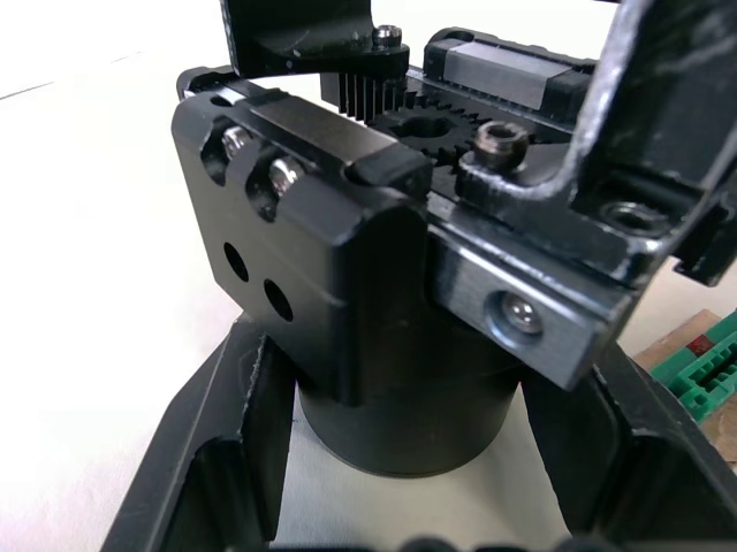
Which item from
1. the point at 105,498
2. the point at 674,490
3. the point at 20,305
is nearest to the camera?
the point at 674,490

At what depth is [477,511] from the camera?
87 millimetres

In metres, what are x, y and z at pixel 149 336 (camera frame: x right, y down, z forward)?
(-0.053, 0.016, 0.110)

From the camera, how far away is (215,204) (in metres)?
0.065

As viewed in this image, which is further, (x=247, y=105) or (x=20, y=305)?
(x=20, y=305)

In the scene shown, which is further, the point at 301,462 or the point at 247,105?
the point at 301,462

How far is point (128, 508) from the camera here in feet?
0.175

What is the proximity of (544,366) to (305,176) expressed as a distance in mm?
35

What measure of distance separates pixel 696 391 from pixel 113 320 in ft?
0.446

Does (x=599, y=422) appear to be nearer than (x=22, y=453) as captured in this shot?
Yes

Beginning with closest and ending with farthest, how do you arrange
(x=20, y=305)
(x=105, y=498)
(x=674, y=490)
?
1. (x=674, y=490)
2. (x=105, y=498)
3. (x=20, y=305)

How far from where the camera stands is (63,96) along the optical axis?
209 millimetres

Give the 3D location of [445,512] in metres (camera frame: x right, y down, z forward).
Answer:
(0.015, 0.046, 0.087)

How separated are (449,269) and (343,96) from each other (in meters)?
0.046

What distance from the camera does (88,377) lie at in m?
0.102

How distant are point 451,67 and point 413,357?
0.158ft

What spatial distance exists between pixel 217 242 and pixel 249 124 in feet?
0.059

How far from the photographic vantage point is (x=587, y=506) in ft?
0.216

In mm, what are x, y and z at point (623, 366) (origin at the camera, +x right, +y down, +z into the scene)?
(37, 14, 66)

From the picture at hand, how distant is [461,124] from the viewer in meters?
0.067

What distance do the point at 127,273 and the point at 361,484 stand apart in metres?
0.084

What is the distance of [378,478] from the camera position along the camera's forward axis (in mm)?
91

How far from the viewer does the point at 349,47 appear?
7.8 centimetres
